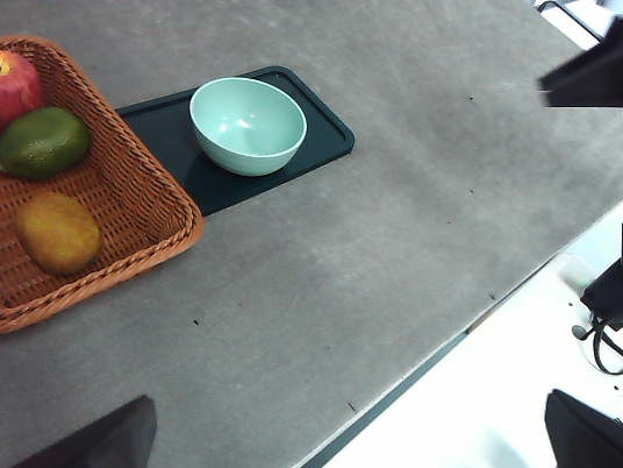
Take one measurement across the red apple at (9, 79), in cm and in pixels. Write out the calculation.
Real size ≈ 6.5 cm
Opposite edges: (9, 51), (9, 122)
Size in the image = 122 - 51 = 71 px
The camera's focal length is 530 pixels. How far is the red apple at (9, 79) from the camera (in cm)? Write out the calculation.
Depth = focal length · real size / size in the image = 530 · 6.5 / 71 = 48.5 cm
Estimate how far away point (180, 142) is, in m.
0.581
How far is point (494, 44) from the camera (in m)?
0.906
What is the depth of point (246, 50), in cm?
70.6
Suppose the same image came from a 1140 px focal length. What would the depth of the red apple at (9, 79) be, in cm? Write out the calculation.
Depth = focal length · real size / size in the image = 1140 · 6.5 / 71 = 104.4 cm
